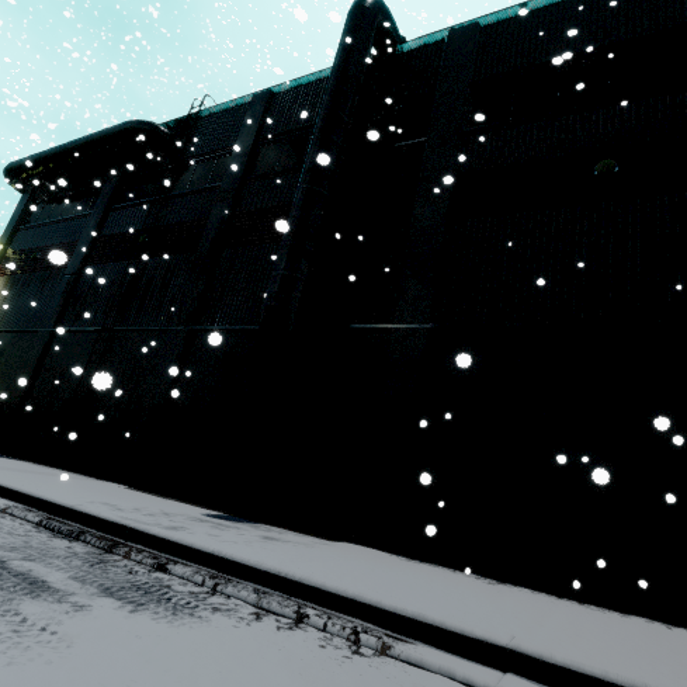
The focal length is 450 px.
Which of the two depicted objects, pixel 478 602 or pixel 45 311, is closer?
pixel 478 602

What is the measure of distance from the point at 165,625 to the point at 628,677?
3484 millimetres

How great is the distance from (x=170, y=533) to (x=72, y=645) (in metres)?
3.20

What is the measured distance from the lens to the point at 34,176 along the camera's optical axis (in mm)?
24771

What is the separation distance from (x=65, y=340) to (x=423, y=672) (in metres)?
19.0

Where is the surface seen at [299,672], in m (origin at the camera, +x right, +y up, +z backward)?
(-0.28, -2.23, -3.05)

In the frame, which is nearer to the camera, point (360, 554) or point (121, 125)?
point (360, 554)

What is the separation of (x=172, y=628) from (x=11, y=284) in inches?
971

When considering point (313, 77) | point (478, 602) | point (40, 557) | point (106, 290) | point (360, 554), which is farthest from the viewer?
point (106, 290)

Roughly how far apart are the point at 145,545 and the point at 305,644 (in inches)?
128

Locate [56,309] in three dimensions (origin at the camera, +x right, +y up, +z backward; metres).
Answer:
(-11.51, 1.36, -19.23)

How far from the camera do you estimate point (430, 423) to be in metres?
9.56

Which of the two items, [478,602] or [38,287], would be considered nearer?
[478,602]

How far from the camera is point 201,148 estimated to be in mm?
18928

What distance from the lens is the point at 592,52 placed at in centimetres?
1107

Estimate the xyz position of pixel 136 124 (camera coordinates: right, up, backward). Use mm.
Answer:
(-8495, 9139, -19622)

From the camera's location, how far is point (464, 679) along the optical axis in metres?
3.31

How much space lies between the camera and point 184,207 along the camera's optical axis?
17.8 m

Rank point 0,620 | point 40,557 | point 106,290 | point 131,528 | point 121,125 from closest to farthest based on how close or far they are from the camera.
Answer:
point 0,620 < point 40,557 < point 131,528 < point 106,290 < point 121,125

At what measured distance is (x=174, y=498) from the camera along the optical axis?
12311mm

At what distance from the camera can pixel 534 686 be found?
3.29 metres

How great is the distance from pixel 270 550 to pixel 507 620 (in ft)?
10.8

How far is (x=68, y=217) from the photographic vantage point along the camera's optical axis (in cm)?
2264
